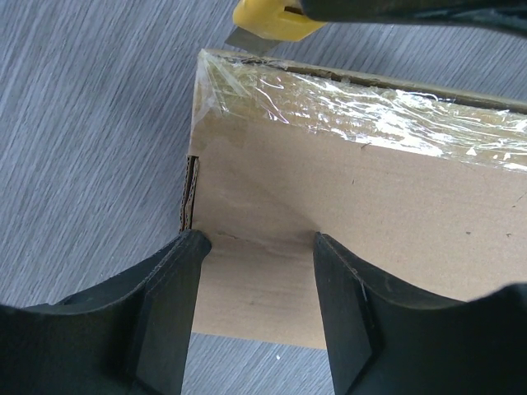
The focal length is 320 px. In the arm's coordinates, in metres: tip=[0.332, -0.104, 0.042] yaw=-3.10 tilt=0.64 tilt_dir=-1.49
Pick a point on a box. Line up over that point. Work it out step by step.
Box: at (408, 170)
Spot straight below the gripper: (257, 238)
Offset right in the image ≈ 0.066 m
Offset up in the image ≈ 0.031 m
Image right, in the arm's axes = (cos(yaw), sin(yaw)) = (cos(-3.10), sin(-3.10)) = (-0.999, -0.042)
Image up, in the arm's axes = (-sin(yaw), cos(yaw)) = (0.042, -0.999)
Move = offset right × image right + offset up × image up = 0.066 × (-0.999, -0.042) + 0.031 × (0.042, -0.999) = (-0.065, -0.034) m
Goal = tip + move = (0.332, -0.104) + (-0.065, -0.034) = (0.267, -0.138) m
Length of the move = √((-0.065)² + (-0.034)²) = 0.073 m
Lined up before the move (within 0.02 m)? 0.073 ≥ 0.02, so no
